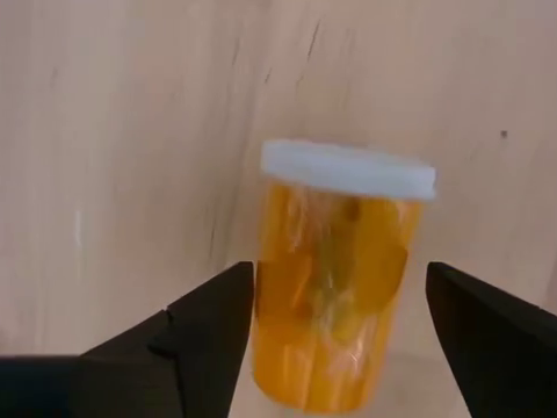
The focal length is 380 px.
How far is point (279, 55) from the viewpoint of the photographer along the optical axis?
0.120 meters

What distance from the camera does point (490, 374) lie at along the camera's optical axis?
0.074 meters

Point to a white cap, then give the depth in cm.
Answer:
(347,170), 9.1 cm

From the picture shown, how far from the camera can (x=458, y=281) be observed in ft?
0.286

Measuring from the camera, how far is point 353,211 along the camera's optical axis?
88mm

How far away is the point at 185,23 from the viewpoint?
0.120m

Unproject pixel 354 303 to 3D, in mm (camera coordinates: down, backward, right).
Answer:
(23, -92, 19)

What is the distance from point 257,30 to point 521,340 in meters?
0.109

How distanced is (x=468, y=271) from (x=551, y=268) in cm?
3.0

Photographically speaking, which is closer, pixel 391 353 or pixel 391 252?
pixel 391 252

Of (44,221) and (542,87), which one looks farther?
(44,221)

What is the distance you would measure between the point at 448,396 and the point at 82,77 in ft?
0.558

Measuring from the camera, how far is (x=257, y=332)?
0.100m

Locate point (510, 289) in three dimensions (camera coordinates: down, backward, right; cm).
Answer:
(2.9, -12.8, 8.3)

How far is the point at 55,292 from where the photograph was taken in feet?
0.460

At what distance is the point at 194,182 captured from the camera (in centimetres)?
12.9

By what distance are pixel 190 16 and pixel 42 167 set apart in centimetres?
7.0

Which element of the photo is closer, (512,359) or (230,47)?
(512,359)
